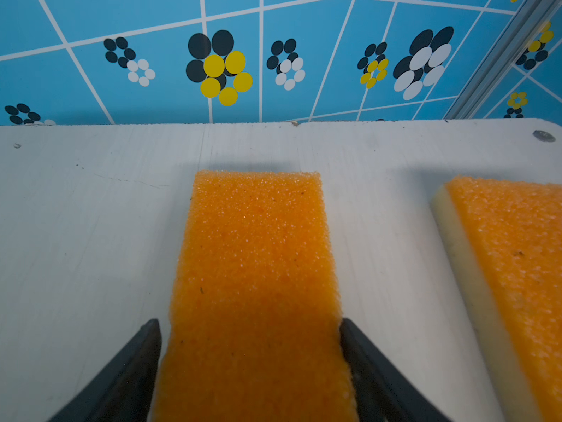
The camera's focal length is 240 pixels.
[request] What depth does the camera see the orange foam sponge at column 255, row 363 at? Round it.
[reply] Roughly 3 in from the viewpoint.
